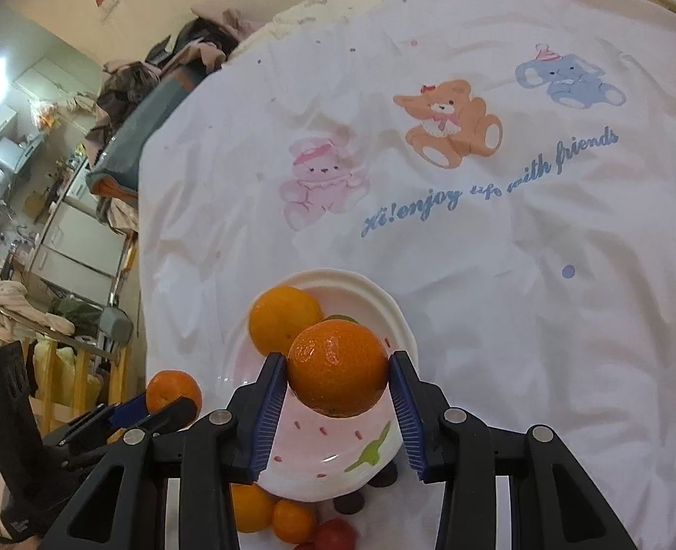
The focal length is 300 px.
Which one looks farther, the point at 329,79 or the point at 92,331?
the point at 92,331

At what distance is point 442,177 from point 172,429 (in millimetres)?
288

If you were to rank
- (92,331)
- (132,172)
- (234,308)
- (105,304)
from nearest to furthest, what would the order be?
(234,308), (132,172), (92,331), (105,304)

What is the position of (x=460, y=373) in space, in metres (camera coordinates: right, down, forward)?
(0.082, 0.066, 0.183)

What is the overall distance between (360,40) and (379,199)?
1.286 feet

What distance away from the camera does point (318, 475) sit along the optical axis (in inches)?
7.71

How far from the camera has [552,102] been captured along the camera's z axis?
20.0 centimetres

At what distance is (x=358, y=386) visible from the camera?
0.107 m

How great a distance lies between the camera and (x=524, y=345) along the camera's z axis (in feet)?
0.553

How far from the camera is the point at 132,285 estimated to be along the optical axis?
1844mm

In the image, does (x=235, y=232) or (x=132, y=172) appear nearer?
(x=235, y=232)

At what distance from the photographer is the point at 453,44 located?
0.305m

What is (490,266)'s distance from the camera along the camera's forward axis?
20.1cm

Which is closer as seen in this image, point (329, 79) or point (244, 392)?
point (244, 392)

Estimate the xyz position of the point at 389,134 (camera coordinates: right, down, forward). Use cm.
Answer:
(5.4, -15.0, 29.5)

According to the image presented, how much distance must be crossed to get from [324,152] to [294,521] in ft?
1.274

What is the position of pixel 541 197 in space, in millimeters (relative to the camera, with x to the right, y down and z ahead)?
(160, -63, 193)

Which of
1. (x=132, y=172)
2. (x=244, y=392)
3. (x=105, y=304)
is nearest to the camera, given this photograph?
(x=244, y=392)

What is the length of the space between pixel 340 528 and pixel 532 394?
0.549ft

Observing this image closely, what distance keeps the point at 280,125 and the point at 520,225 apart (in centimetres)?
37.3

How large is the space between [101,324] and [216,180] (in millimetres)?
1843

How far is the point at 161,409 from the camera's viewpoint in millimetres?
157

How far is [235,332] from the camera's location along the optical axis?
0.288 m
